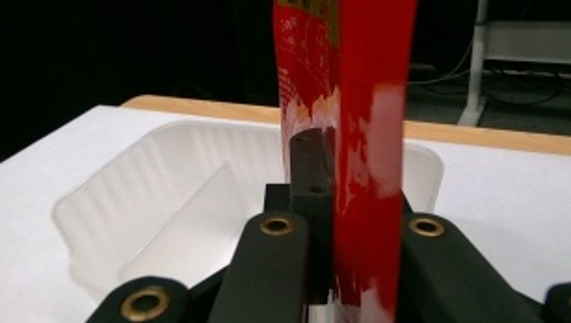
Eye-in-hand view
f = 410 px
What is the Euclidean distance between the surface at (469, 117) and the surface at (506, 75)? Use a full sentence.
The surface at (469, 117) and the surface at (506, 75) sit about 0.48 m from each other.
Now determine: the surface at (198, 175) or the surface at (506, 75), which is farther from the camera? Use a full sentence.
For the surface at (198, 175) versus the surface at (506, 75), the deeper object is the surface at (506, 75).
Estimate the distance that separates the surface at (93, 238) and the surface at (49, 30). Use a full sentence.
A string stretched from the surface at (93, 238) to the surface at (49, 30) would measure 1.18 m.
